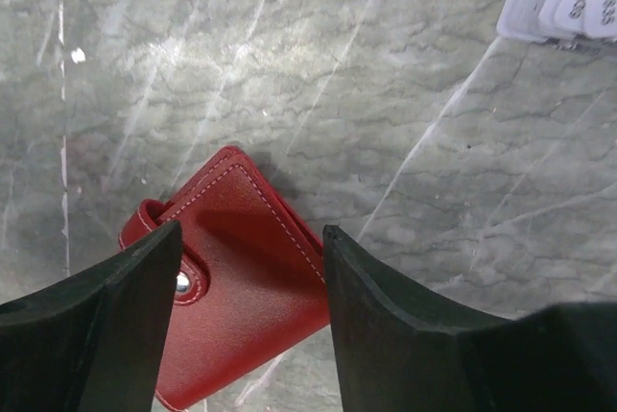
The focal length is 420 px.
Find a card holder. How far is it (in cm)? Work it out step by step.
Location: (250, 303)
Edge pixels: (166, 203), (264, 361)
Size in pixels = sqrt((264 - 166)**2 + (361 - 203)**2) = 186 px
Real size ~ 7.4 cm
Depth = focal length * real size / size in pixels = 420 * 7.4 / 186 = 16.7 cm
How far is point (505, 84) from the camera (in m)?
0.133
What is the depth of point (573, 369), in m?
0.032
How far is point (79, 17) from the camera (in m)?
0.174
